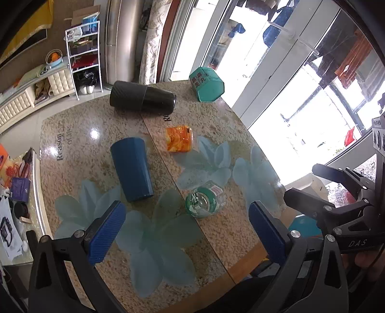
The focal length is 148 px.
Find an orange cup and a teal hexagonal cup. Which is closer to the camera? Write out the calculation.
Orange cup: pixel (179, 139), depth ≈ 32.3 cm
Teal hexagonal cup: pixel (206, 85), depth ≈ 42.5 cm
Comparison: 32.3 < 42.5
Closer: orange cup
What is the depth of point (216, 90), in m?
0.459
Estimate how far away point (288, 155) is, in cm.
173.7
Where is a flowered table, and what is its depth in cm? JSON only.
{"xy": [217, 241], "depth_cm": 29.7}
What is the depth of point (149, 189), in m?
0.262
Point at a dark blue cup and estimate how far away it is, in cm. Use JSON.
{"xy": [132, 168], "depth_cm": 25.8}
